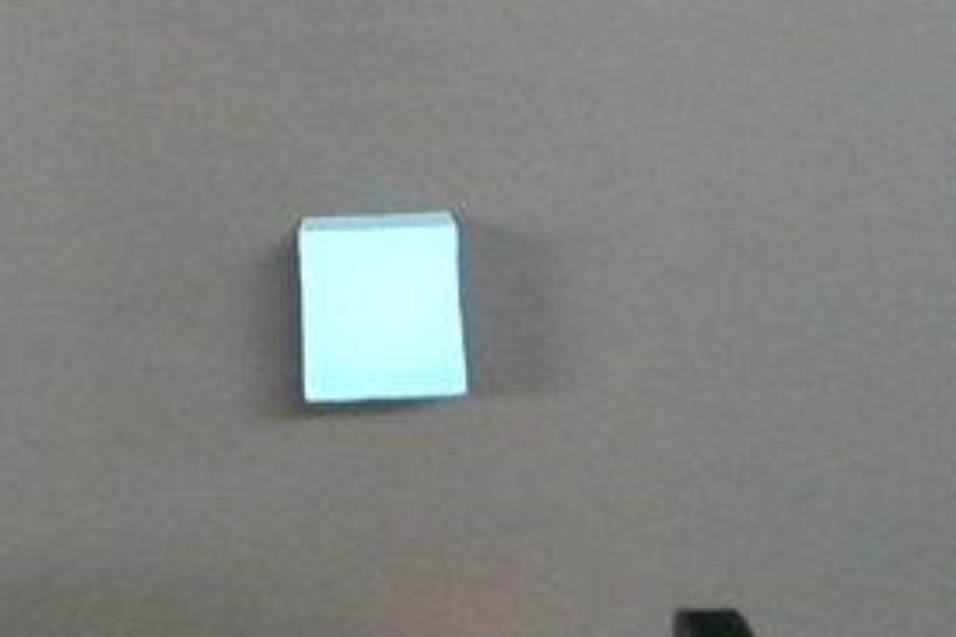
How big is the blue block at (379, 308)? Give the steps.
Physical span ~ 7.0 cm
Endpoints: (375, 218), (385, 403)
Apparent span = sqrt((385 - 375)**2 + (403 - 218)**2) = 185 px
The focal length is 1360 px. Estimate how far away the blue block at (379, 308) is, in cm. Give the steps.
Depth = focal length * physical span / apparent span = 1360 * 7.0 / 185 = 51.5 cm
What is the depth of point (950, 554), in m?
0.55
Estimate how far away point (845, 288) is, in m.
0.55
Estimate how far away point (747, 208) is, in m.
0.54
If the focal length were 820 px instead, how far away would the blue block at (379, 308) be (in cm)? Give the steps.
Depth = focal length * physical span / apparent span = 820 * 7.0 / 185 = 31.0 cm
